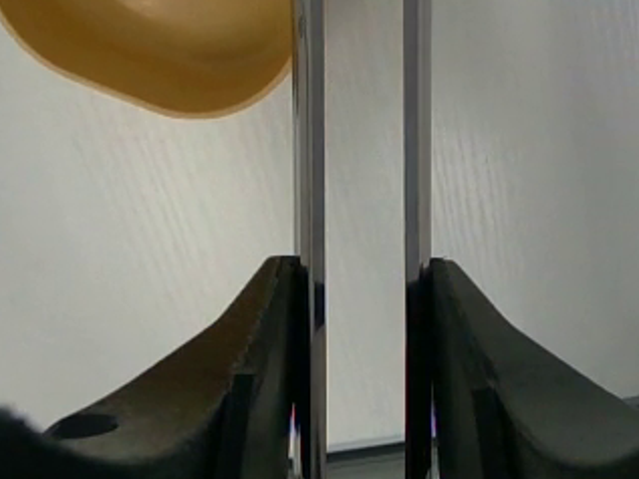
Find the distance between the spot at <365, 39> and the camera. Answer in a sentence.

Along the camera's viewing axis, the spot at <365, 39> is 27.5 centimeters out.

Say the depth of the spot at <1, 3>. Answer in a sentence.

The distance between the lens and the spot at <1, 3> is 24.0 centimeters.

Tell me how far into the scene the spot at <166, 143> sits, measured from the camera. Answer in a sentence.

Relative to the camera, the spot at <166, 143> sits at a depth of 30.0 centimeters.

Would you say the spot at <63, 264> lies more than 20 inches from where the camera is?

No

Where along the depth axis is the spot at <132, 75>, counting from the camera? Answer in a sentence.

Looking through the camera, the spot at <132, 75> is about 26.0 centimeters away.

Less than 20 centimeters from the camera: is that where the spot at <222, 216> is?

No

